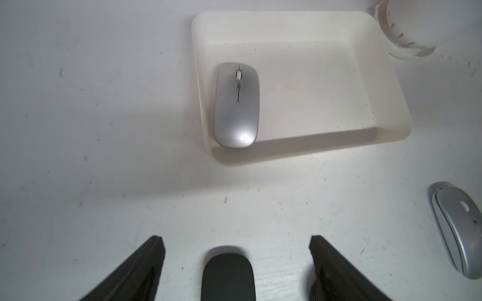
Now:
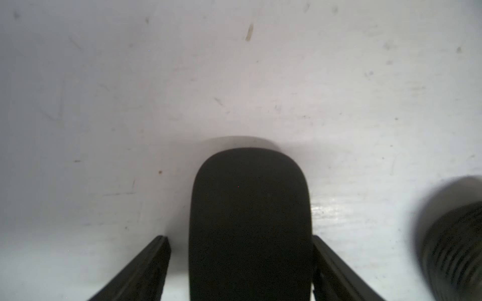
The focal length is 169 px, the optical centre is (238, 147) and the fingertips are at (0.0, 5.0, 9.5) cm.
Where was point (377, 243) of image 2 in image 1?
[290, 298]
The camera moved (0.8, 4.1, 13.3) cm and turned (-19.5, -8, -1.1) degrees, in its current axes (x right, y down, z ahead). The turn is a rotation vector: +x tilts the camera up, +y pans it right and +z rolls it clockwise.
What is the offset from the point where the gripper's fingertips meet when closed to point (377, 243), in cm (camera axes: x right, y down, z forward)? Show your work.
In image 1: (290, 298)
Lens distortion: small
Corrected for the turn = (290, 298) rotated by (19.5, 8, 1.1) degrees = (302, 221)
Shift in x = 302 − 377 = -75 px
Pixels from centre = 302 − 238 = 64 px
Depth = (focal length × move right − pixels from centre × move ahead) ÷ shift = (169 × 0.8 − 64 × 13.3) ÷ (-75) = (135.2 − 851.2) ÷ (-75) = -716 ÷ (-75) = 9.5 cm
Right of the camera ≈ 7.9 cm
Down from the camera ≈ 5.1 cm
From the fingertips = (right, down, depth) − fingertips = (7.9, 5.1, 9.5) − (0.0, 5.0, 9.5) = (7.9, 0.1, 0.0) cm
Would closing now pinch that exact spot? no
